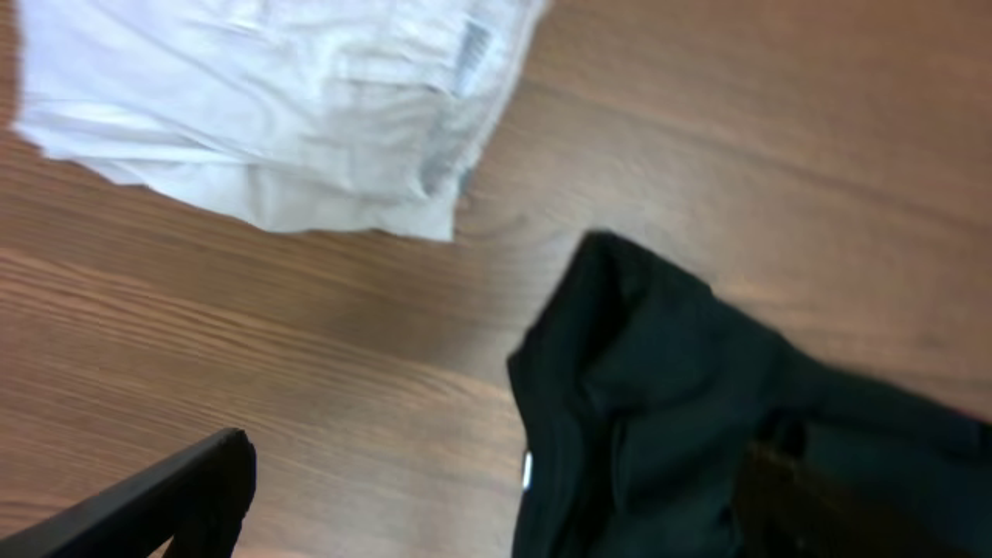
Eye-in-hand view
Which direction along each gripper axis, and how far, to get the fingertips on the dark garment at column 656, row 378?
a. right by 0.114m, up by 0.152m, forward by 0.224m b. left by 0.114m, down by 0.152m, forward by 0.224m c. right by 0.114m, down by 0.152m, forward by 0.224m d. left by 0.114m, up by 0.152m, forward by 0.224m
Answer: c. right by 0.114m, down by 0.152m, forward by 0.224m
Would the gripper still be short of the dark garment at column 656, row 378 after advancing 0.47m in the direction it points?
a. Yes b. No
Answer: b. No
